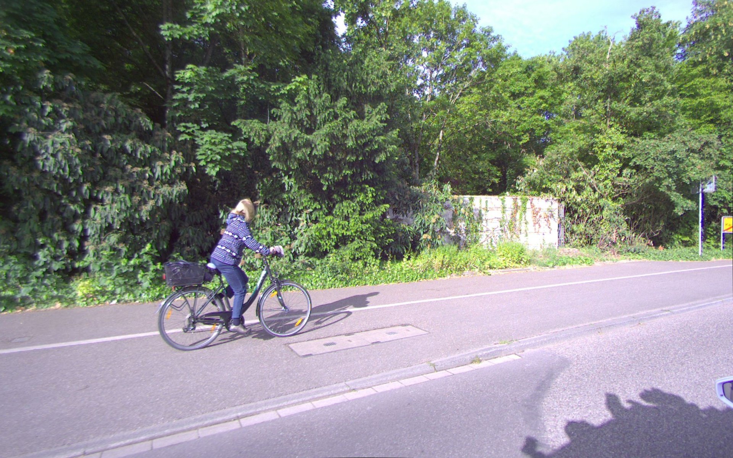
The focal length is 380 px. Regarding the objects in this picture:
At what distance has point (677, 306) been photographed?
6.53 metres

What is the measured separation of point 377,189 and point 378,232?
4.19 ft

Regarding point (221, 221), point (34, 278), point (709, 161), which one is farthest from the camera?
point (709, 161)

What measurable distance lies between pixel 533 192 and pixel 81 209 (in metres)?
21.1

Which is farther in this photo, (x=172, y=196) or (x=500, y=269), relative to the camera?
(x=500, y=269)

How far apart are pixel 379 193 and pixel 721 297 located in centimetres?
738

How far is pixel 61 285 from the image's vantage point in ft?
22.5

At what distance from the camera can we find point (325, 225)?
8.88 metres

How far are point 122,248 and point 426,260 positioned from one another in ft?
22.6

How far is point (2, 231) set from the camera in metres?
6.59

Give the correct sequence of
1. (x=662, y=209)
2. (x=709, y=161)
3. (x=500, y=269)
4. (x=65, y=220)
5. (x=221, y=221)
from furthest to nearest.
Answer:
(x=662, y=209)
(x=709, y=161)
(x=500, y=269)
(x=65, y=220)
(x=221, y=221)

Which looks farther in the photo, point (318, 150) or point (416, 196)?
point (416, 196)

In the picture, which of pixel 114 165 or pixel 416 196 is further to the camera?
pixel 416 196

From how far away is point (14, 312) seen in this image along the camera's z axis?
5712mm

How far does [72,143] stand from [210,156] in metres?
2.20

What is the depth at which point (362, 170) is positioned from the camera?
8.52m

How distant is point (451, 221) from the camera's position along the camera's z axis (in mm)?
17168

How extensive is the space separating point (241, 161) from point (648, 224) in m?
18.6

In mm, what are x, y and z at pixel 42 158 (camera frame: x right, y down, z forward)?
(-5193, -1114, 5977)

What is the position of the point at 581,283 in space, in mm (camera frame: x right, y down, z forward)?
(4850, 1144, 8596)

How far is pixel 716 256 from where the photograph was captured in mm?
14349

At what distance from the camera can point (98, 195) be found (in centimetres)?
665

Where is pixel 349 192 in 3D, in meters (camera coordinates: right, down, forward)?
(-0.46, -0.90, 8.89)
